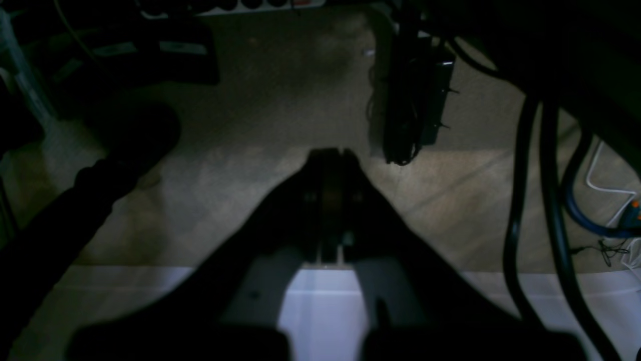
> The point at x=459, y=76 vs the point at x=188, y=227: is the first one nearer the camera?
yes
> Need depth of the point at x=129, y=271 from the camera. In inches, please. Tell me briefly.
Approximately 42.9 inches.
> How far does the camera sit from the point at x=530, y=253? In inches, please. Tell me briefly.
Estimated at 40.1 inches.
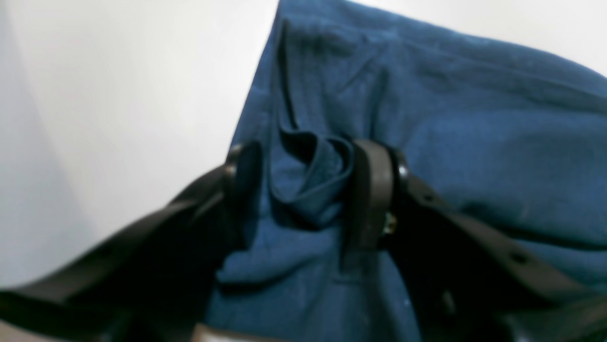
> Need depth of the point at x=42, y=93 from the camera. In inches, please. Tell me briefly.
Approximately 4.7 inches.
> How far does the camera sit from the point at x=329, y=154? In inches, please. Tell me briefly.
Estimated at 4.1 inches.
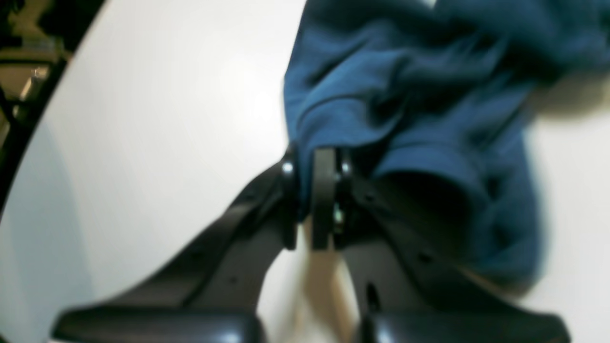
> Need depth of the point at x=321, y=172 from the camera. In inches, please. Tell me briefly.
Approximately 3.7 inches.
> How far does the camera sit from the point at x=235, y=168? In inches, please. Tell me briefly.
Estimated at 7.6 inches.
